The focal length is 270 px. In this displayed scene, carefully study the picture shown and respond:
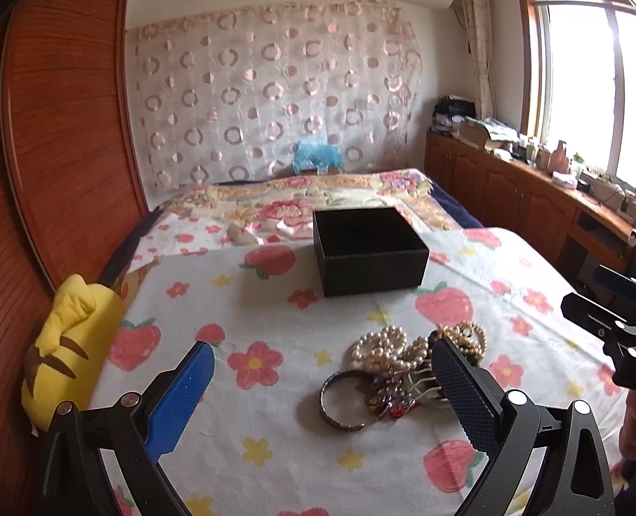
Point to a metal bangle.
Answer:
(339, 402)

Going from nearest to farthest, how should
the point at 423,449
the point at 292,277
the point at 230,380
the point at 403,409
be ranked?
the point at 423,449, the point at 403,409, the point at 230,380, the point at 292,277

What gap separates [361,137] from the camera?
79.73 inches

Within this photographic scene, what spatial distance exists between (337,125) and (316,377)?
2.106 metres

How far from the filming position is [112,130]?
799 millimetres

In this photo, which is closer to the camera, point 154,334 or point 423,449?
point 423,449

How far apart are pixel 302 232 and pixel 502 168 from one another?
1.323 metres

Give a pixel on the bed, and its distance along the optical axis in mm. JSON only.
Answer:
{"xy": [280, 464], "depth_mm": 162}

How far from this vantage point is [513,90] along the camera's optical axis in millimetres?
1336

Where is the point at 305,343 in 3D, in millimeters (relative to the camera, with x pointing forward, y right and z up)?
(265, -13, -87)

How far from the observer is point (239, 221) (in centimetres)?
109.8

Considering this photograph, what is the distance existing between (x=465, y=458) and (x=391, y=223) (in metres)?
0.331

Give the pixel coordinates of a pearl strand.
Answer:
[381,345]

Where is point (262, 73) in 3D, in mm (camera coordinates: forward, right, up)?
(1638, -417, 1370)

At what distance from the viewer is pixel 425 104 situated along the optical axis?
6.270ft

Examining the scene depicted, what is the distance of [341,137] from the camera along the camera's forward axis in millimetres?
2026

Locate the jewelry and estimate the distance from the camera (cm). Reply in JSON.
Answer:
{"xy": [416, 369], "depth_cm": 21.4}

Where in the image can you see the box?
(370, 250)

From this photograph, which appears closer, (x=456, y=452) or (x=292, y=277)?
(x=456, y=452)

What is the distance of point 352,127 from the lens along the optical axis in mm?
1984

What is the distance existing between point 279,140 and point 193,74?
35.61 inches

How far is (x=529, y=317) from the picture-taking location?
0.877ft
